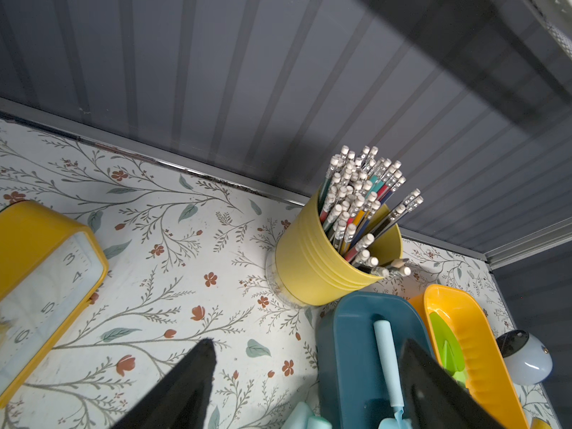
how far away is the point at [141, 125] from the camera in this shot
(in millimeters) 372 millimeters
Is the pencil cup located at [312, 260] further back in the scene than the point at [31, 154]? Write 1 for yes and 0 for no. 0
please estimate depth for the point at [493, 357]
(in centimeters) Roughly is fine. 38 centimeters
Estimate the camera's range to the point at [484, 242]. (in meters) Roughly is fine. 0.63 meters
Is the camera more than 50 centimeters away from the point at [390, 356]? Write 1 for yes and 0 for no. 0
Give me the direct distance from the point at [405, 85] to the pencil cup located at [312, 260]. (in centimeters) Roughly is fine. 25 centimeters
